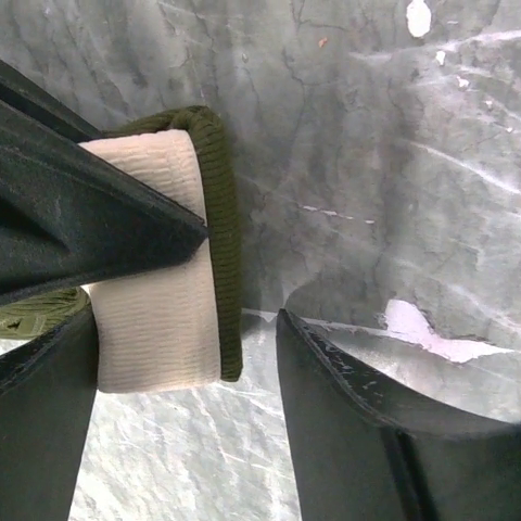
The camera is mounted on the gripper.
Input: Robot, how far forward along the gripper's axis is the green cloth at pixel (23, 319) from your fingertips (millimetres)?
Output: 15
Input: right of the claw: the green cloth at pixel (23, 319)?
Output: No.
